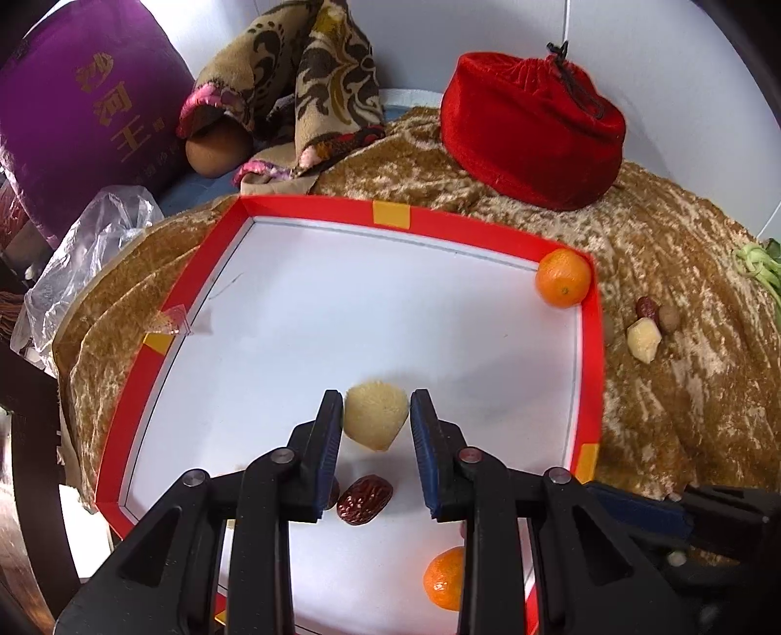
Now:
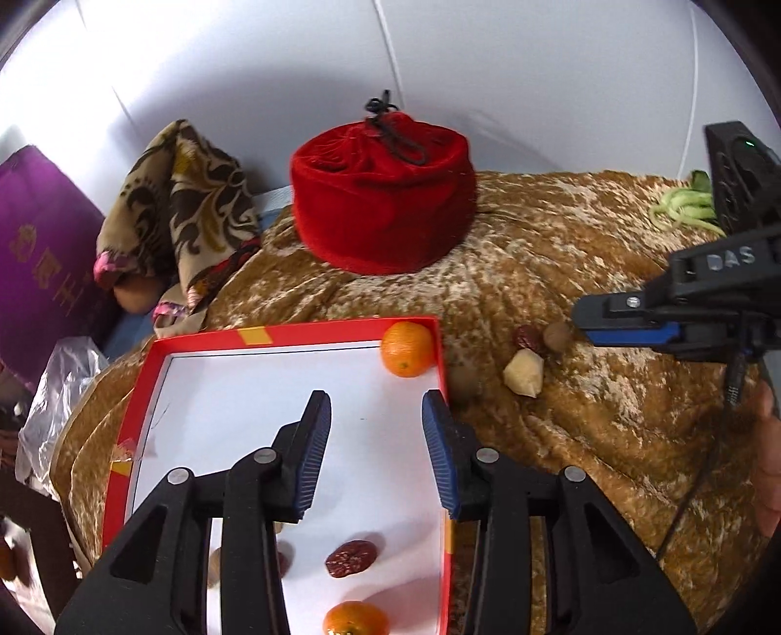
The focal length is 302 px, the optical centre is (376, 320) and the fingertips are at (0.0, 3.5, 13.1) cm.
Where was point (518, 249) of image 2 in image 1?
[642, 230]
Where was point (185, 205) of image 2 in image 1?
[320, 64]
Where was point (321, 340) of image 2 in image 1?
[469, 241]
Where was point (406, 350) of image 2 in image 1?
[571, 277]
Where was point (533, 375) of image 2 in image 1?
[653, 343]
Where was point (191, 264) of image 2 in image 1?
[318, 121]
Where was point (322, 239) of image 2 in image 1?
[482, 144]
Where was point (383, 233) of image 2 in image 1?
[552, 163]
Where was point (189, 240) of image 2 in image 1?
[318, 98]
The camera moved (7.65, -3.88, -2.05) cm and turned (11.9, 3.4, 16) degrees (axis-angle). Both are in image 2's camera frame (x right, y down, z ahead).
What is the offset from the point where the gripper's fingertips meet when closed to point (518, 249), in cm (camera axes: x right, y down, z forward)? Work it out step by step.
Match in image 1: (642, 230)
Lens distortion: too large to triangulate
Depth ~ 22.6 cm
Right of the camera ~ 11.9 cm
Down from the camera ~ -5.9 cm
Offset = (right, down, depth) - fingertips = (11.9, -5.9, 22.6) - (0.0, 3.5, 13.1) = (11.9, -9.4, 9.5) cm
Would closing now pinch that exact spot? no
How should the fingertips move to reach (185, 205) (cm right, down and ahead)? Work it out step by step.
Match in image 1: (320, 64)
Lens distortion: too large to triangulate
Depth ~ 23.7 cm
Right of the camera ~ -18.7 cm
Down from the camera ~ -11.3 cm
Offset = (right, down, depth) - fingertips = (-18.7, -11.3, 23.7) - (0.0, 3.5, 13.1) = (-18.7, -14.8, 10.6) cm
Would closing now pinch that exact spot? no
